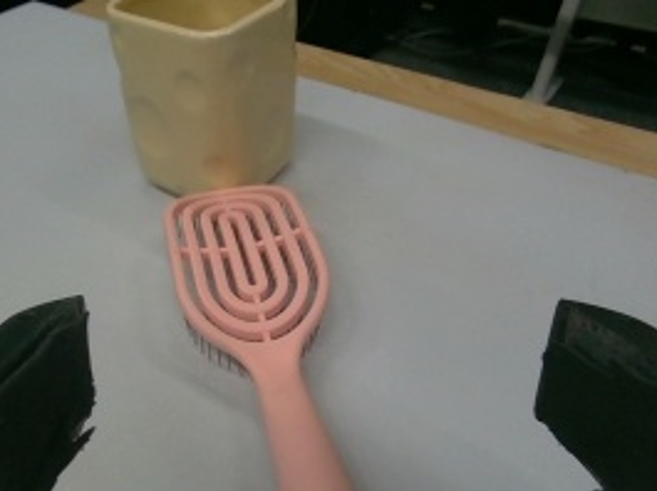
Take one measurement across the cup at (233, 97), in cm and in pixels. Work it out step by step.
Actual size ≈ 9.8 cm
Edge pixels: (125, 97), (293, 97)
Size in pixels = 293 - 125 = 168 px
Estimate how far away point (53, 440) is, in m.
0.079
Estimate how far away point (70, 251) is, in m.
0.317
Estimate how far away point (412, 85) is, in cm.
47.6
